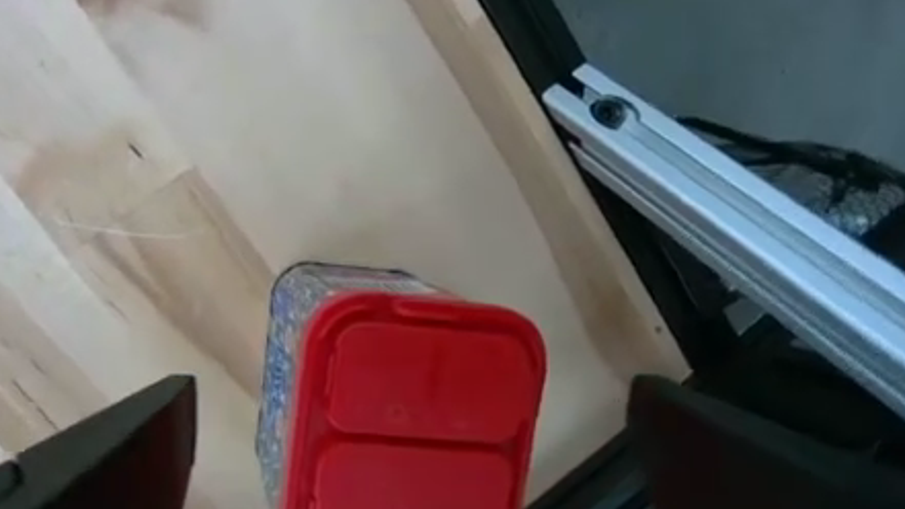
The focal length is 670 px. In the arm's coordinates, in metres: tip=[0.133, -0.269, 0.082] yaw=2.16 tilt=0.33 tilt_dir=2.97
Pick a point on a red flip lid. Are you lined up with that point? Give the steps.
Red flip lid: pixel (403, 454)
Spot straight below the gripper: (399, 383)
Error right in the image ≈ 0.001 m
Error up in the image ≈ -0.014 m
Image right, in the arm's axes = (cos(yaw), sin(yaw)) = (cos(2.16), sin(2.16)) = (-0.556, 0.831)
Image up, in the arm's axes = (-sin(yaw), cos(yaw)) = (-0.831, -0.556)
Move = error right × image right + error up × image up = 0.001 × (-0.556, 0.831) + (-0.014) × (-0.831, -0.556) = (0.011, 0.009) m
Goal = tip + move = (0.133, -0.269) + (0.011, 0.009) = (0.144, -0.260) m
Length of the move = √(0.011² + 0.009²) = 0.014 m
Lined up (within 0.02 m)? 0.014 < 0.02, so yes
